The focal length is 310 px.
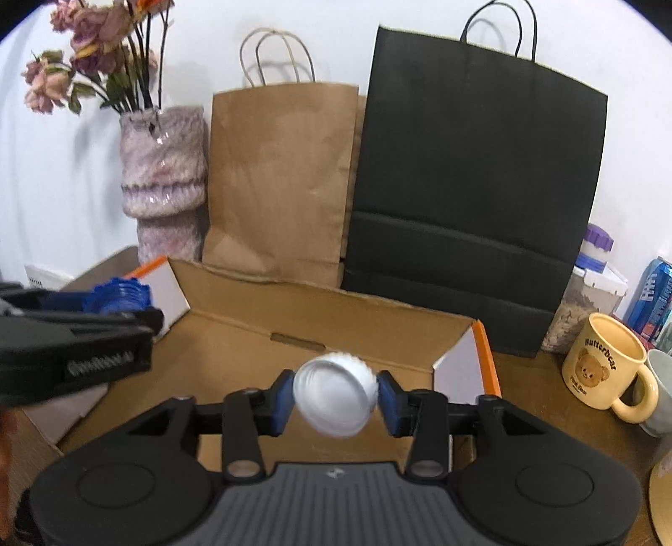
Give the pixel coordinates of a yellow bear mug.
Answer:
[605, 366]

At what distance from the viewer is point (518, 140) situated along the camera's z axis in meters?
0.232

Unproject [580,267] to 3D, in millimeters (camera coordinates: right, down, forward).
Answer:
(283, -42, 280)

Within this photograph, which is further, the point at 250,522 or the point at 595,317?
the point at 595,317

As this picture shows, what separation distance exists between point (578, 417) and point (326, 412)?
30.1 cm

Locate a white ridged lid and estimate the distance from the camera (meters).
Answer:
(334,395), 0.130 meters

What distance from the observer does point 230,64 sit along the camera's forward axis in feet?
1.113

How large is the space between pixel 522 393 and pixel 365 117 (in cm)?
32.3

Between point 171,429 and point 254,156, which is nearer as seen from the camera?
point 171,429

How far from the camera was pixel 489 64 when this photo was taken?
0.204m

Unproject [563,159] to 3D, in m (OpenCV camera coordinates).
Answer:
(0.223, -0.143, 0.224)

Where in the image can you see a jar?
(584, 303)

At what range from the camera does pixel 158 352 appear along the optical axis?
0.919 feet

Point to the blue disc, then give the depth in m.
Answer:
(118, 294), 0.175 m

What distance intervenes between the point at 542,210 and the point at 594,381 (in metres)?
0.196

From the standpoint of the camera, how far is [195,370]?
26.9 cm

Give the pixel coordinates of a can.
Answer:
(655, 294)

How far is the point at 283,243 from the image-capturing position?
0.378 meters

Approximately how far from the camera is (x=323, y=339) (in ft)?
1.025

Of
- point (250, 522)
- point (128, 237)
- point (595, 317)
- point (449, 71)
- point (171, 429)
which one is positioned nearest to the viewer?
point (250, 522)

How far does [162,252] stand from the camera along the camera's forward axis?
1.295ft

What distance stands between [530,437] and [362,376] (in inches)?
2.97
